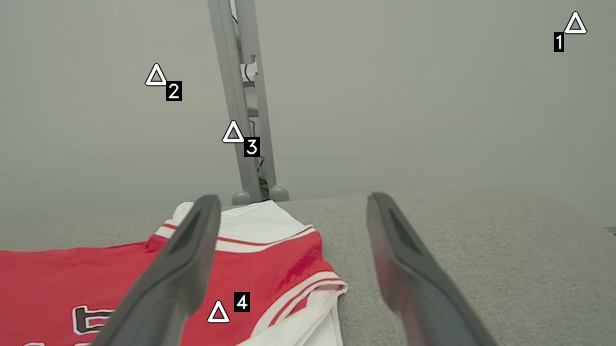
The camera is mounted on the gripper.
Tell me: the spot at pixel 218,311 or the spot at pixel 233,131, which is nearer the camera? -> spot at pixel 218,311
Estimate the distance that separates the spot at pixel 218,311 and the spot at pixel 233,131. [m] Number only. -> 0.473
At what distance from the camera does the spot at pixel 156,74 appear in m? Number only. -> 0.630
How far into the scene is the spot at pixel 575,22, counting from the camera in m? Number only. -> 0.643
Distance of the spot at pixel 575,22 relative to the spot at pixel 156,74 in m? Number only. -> 0.754
